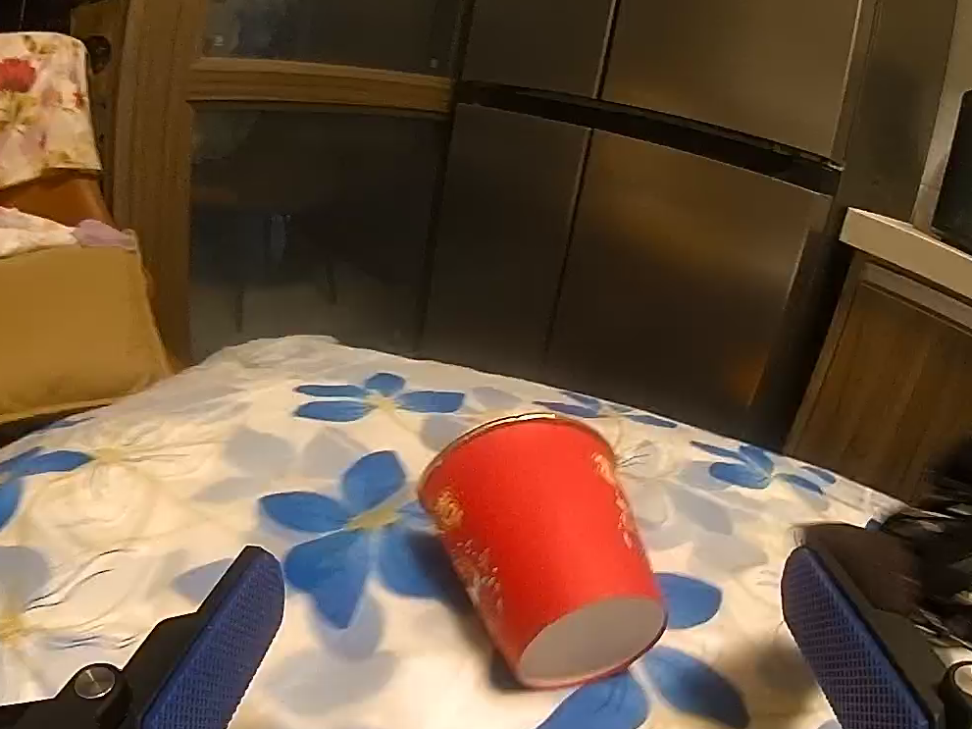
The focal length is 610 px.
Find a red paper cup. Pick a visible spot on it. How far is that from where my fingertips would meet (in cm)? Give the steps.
Where the fingertips would meet: pixel (530, 545), depth ≈ 13.1 cm
Red paper cup: pixel (549, 545), depth ≈ 17.8 cm
Forward = object depth − fingertip depth = 17.8 − 13.1 = 4.7 cm
Right of the fingertips ≈ 0.6 cm
Down from the fingertips ≈ 1.2 cm
Distance = √(forward² + right² + down²) = √(4.7² + 0.6² + 1.2²) = 4.9 cm
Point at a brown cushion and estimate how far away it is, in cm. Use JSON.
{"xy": [17, 325], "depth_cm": 49.2}
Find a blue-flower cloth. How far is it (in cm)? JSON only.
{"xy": [46, 530], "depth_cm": 17.9}
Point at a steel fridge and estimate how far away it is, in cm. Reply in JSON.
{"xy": [662, 71], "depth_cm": 73.5}
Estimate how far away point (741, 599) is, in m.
0.246
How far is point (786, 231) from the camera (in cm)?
68.2
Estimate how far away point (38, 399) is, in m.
0.472
